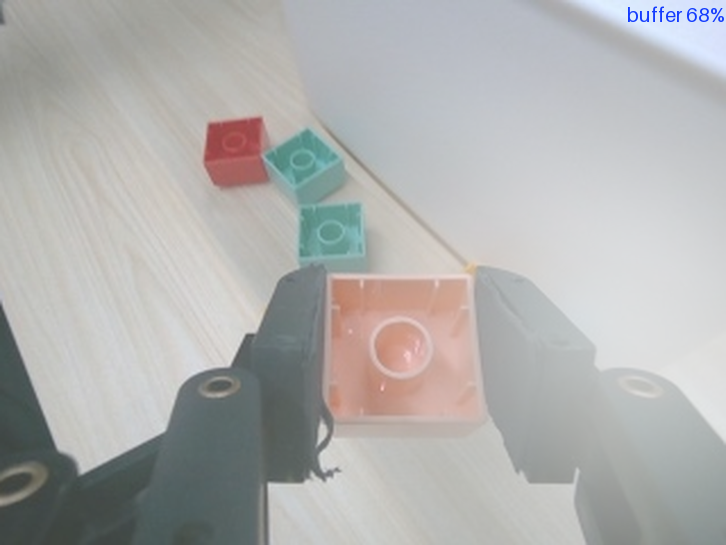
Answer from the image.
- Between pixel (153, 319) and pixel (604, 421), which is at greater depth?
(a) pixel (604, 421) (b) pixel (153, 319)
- (b) pixel (153, 319)
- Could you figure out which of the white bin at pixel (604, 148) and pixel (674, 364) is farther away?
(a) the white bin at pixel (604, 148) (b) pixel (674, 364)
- (b) pixel (674, 364)
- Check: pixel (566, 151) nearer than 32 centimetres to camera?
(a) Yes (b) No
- (a) Yes
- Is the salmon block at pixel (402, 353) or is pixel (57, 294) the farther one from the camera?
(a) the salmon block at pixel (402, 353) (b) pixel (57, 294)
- (b) pixel (57, 294)
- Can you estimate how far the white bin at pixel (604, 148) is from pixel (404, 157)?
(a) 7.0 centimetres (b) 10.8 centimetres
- (b) 10.8 centimetres
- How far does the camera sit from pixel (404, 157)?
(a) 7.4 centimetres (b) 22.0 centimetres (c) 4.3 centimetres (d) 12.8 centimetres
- (b) 22.0 centimetres
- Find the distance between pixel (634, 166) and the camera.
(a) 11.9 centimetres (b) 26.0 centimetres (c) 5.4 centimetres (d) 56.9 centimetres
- (a) 11.9 centimetres
